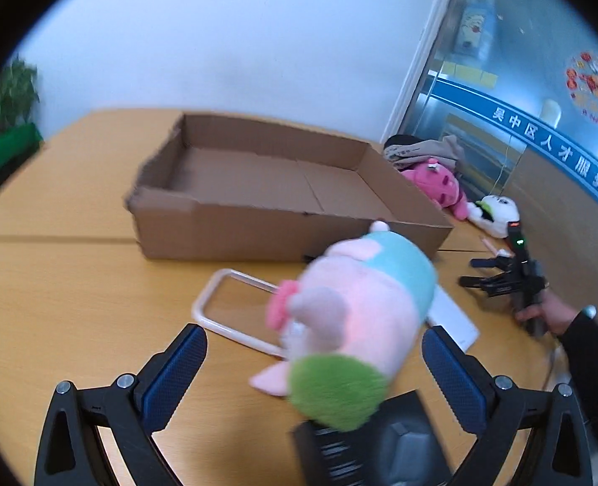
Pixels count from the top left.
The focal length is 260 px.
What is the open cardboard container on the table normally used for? Holding or carrying things
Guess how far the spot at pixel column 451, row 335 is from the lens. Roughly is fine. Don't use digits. ten inches
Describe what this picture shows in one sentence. A two-fingered gripper is held over a wooden table with a colorful plush toy and an open cardboard box, while a person's hand holds a black device on the right.
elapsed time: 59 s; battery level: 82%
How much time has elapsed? The elapsed time is 59 seconds.
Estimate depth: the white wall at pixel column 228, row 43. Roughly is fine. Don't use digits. twenty-seven inches
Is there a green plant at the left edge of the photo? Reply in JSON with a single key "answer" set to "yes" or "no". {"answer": "yes"}
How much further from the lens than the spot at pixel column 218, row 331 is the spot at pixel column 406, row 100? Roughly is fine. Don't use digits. thirty inches
